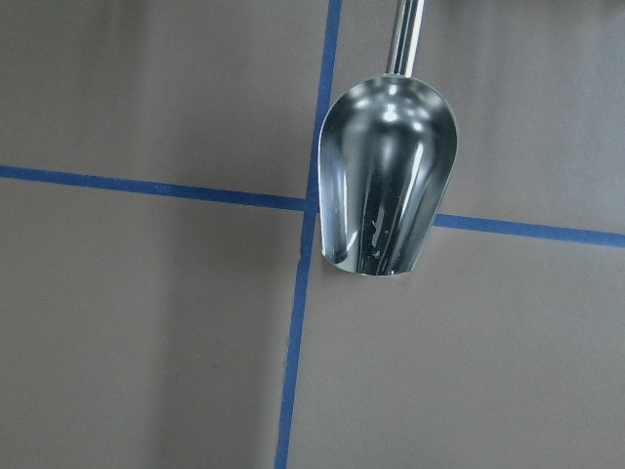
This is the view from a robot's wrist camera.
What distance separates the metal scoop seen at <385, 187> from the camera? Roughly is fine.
325 millimetres
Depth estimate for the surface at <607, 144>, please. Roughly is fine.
346 millimetres
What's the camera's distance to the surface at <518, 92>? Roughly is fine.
350 millimetres
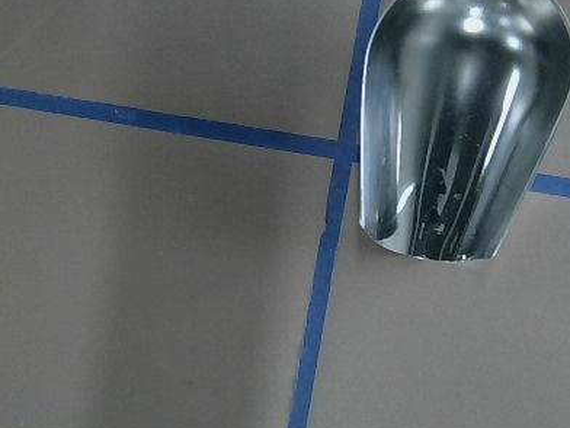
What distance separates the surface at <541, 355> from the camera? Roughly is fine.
354 millimetres
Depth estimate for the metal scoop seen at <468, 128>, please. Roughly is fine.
317 millimetres
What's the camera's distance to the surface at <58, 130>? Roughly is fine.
375 millimetres
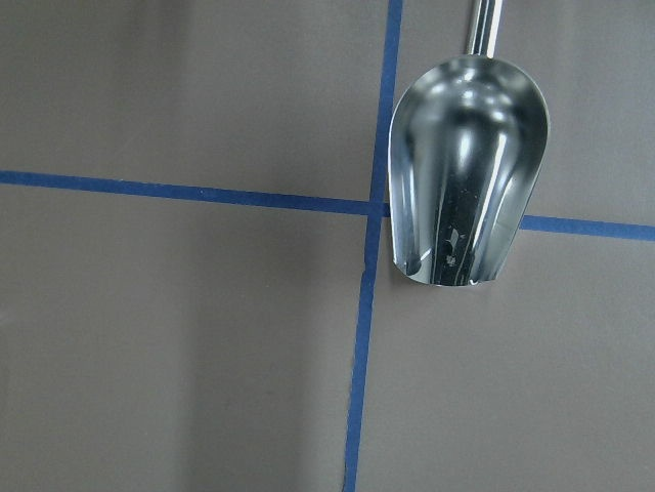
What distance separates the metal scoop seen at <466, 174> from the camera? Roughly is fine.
299 millimetres
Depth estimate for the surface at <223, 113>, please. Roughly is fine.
345 millimetres
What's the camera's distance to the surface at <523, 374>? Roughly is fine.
330 millimetres
